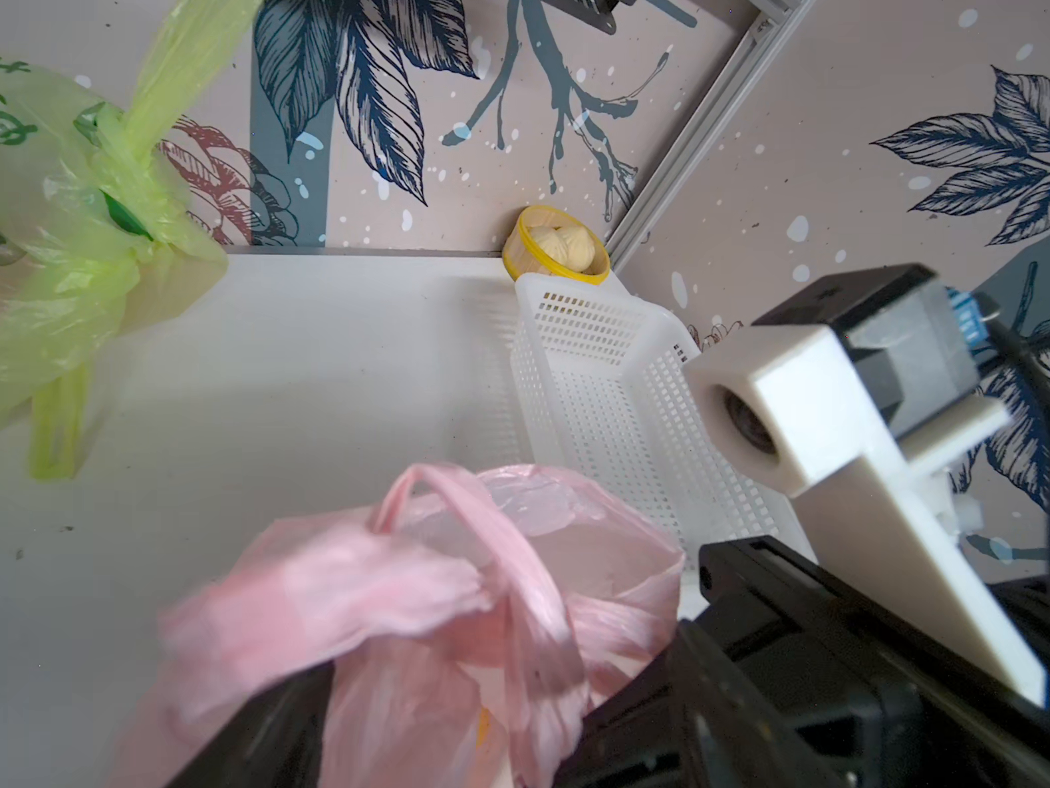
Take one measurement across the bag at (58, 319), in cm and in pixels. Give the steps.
Actual size ≈ 23.2 cm
Edges: (58, 74), (58, 476)
Size in pixels = 476 - 74 = 402 px
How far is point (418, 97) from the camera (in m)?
0.531
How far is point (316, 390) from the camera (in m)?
0.440
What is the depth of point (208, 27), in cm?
23.3
